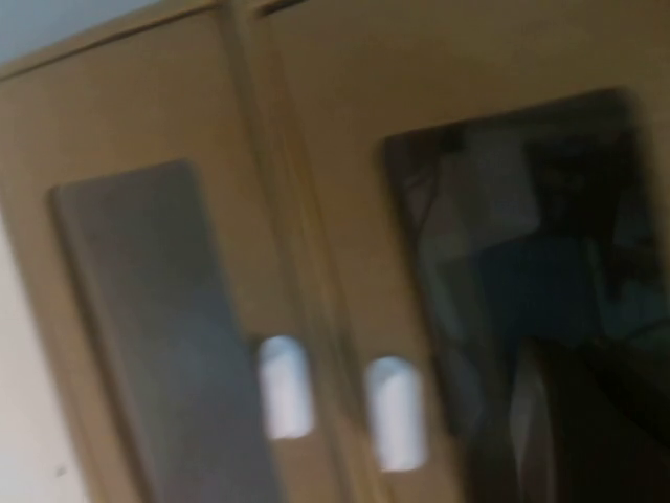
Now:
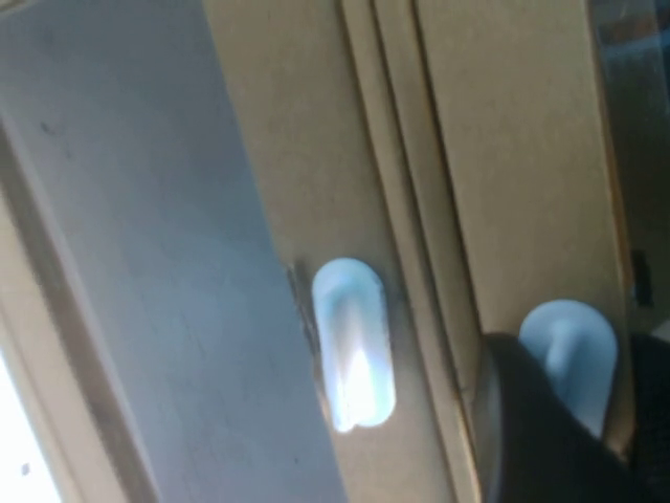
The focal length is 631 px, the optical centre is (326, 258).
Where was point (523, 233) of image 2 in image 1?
[369, 326]
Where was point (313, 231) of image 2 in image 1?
[259, 317]
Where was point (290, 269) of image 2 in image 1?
[247, 341]
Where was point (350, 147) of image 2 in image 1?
[281, 272]
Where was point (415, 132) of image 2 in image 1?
[315, 267]
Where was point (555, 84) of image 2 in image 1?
[382, 251]
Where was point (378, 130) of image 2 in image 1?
[296, 265]
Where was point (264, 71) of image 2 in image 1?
[236, 227]
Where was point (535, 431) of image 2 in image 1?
on the gripper
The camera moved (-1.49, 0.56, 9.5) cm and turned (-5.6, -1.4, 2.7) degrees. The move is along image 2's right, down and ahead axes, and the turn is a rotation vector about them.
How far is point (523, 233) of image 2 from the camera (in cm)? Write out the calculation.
Match in image 1: (369, 326)
Lens distortion: small
Corrected for the turn = (369, 326) rotated by (5.6, 1.4, -2.7) degrees = (386, 262)
Shift in x = 386 - 523 = -137 px
Pixels from centre = 386 - 326 = 60 px
Depth = (focal length * move right - pixels from centre * move ahead) / shift = (631 * (-1.49) - 60 * 9.5) / (-137) = (-940.19 - 570) / (-137) = -1510.19 / (-137) = 11.0 cm
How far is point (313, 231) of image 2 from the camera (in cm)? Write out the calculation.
Match in image 1: (259, 317)
Lens distortion: small
Corrected for the turn = (259, 317) rotated by (5.6, 1.4, -2.7) degrees = (276, 258)
Shift in x = 276 - 313 = -37 px
Pixels from centre = 276 - 326 = -50 px
Depth = (focal length * move right - pixels from centre * move ahead) / shift = (631 * (-1.49) - (-50) * 9.5) / (-37) = (-940.19 - (-475)) / (-37) = -465.19 / (-37) = 12.6 cm
